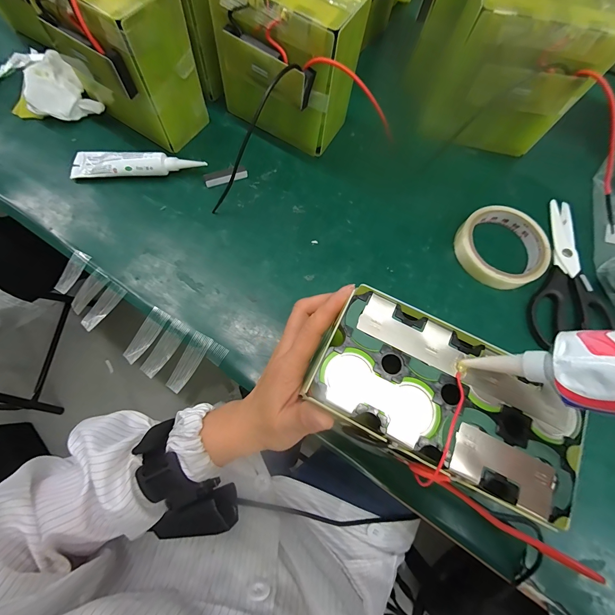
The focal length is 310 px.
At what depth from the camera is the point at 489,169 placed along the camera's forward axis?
0.408 m

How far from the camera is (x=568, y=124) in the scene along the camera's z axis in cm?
42.1

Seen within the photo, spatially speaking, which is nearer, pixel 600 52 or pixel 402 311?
pixel 402 311

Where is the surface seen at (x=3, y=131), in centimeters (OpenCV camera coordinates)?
(-38.5, -22.4, 36.5)

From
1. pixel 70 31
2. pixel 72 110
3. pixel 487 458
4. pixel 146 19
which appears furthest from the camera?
pixel 72 110

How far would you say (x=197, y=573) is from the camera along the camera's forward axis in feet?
0.951

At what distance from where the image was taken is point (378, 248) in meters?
0.355

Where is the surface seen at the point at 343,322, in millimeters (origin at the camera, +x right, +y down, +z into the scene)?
(20, 8, 178)

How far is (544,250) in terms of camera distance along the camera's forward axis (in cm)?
35.0

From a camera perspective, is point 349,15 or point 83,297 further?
point 83,297

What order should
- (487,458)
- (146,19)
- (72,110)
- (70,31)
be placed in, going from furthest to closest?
(72,110)
(70,31)
(146,19)
(487,458)

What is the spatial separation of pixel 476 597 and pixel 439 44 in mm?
765

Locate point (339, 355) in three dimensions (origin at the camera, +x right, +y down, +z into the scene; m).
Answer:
(0.017, 0.026, 0.172)

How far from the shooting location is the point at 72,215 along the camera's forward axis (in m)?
0.341

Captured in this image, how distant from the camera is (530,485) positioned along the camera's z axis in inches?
6.40

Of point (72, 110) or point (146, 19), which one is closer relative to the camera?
point (146, 19)

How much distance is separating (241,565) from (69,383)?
0.888 meters

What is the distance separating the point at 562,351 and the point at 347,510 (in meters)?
0.351

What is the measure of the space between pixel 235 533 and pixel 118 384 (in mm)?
889

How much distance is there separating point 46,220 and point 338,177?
34.4 cm

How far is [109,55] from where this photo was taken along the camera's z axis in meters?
0.271

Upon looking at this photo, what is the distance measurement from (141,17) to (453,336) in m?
0.357

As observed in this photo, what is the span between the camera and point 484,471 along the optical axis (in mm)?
161
